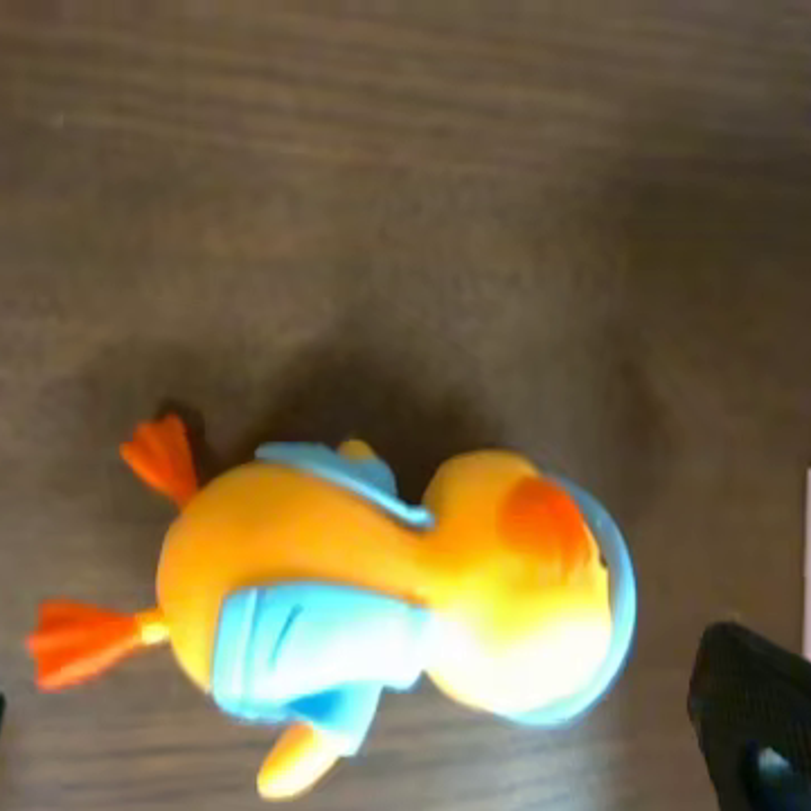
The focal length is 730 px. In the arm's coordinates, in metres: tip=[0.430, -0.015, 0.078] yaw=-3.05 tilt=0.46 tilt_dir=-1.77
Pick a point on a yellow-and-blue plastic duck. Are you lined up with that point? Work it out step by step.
Yellow-and-blue plastic duck: pixel (406, 595)
Going straight down, the gripper lands at: (315, 587)
Offset right in the picture ≈ 0.019 m
Offset up in the picture ≈ -0.004 m
Picture right, in the arm's axes = (cos(yaw), sin(yaw)) = (cos(-3.05), sin(-3.05)) = (-0.996, -0.091)
Picture up, in the arm's axes = (-sin(yaw), cos(yaw)) = (0.091, -0.996)
Move = offset right * picture right + offset up * picture up = 0.019 * (-0.996, -0.091) + (-0.004) * (0.091, -0.996) = (-0.019, 0.002) m
Target = tip + move = (0.430, -0.015) + (-0.019, 0.002) = (0.411, -0.013) m
Distance to move = sqrt((-0.019)^2 + 0.002^2) = 0.019 m
Lined up (within 0.02 m)? 0.019 < 0.02, so yes
